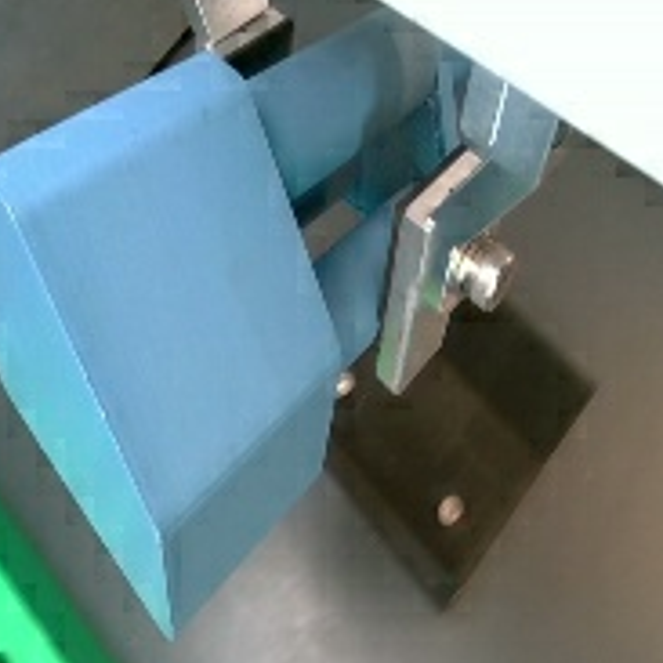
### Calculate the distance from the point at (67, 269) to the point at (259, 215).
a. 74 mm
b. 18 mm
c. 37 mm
c

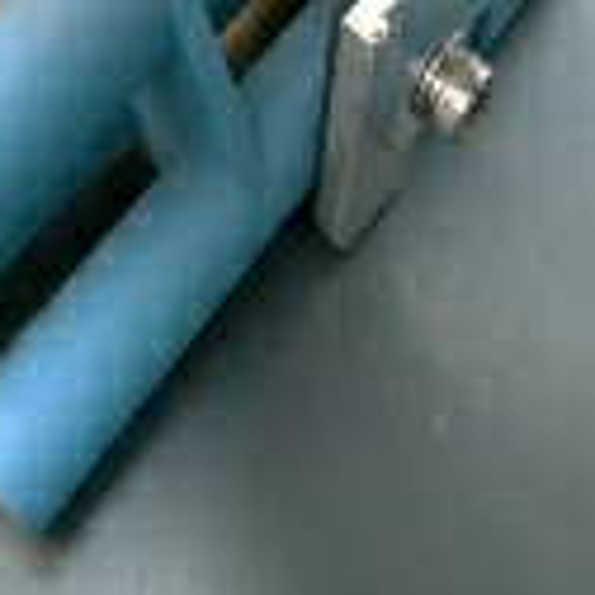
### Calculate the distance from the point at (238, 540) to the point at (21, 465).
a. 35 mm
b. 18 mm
a

